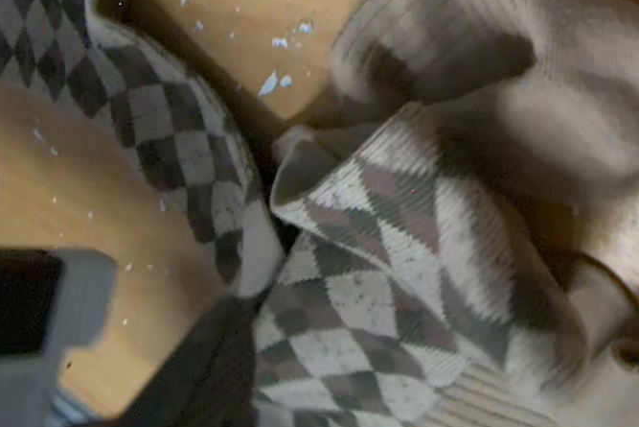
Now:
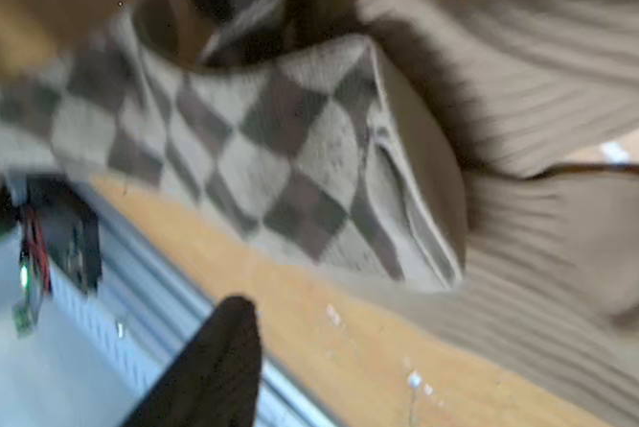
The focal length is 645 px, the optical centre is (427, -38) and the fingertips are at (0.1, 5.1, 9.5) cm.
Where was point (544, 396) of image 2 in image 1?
out of view
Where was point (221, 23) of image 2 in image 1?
[171, 191]
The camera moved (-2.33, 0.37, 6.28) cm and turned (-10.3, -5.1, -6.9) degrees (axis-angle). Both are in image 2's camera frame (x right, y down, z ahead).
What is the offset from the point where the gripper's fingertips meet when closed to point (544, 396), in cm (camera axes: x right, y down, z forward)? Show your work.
In image 1: out of view, so can't triangulate
Depth ≈ 21.9 cm
Right of the camera ≈ 4.0 cm
Down from the camera ≈ 13.7 cm
Offset = (right, down, depth) - fingertips = (4.0, 13.7, 21.9) - (0.1, 5.1, 9.5) = (3.9, 8.6, 12.4) cm
Would the fingertips close on that exact spot? no
